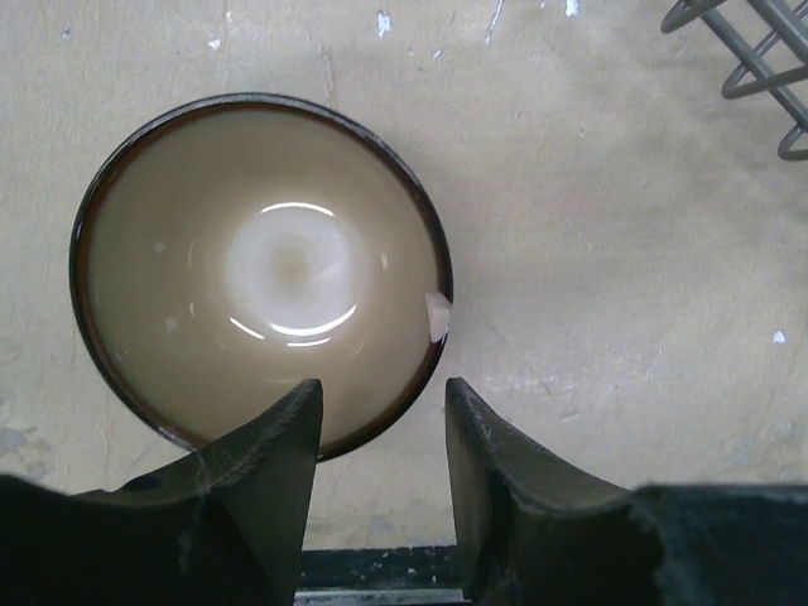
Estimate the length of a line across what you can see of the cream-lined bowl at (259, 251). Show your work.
True span ≈ 11.0 cm
Opposite edges: (71, 255), (451, 289)
Span in the image = √((451 − 71)² + (289 − 255)²) = 382 px
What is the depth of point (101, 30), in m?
0.182
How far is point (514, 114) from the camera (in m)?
0.191
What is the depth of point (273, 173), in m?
0.171
